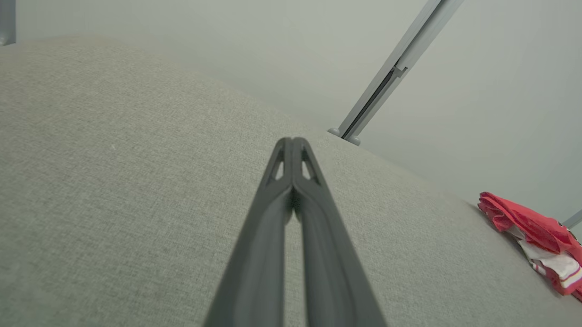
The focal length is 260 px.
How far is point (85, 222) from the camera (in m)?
0.176
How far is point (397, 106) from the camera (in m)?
0.824
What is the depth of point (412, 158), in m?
0.921
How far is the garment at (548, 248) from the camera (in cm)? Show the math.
True size ≈ 8.4 cm
Edge pixels: (532, 264), (568, 231)
Size in pixels = sqrt((568 - 532)^2 + (264 - 231)^2) = 49 px
Depth = focal length * true size / size in pixels = 260 * 8.4 / 49 = 44.6 cm
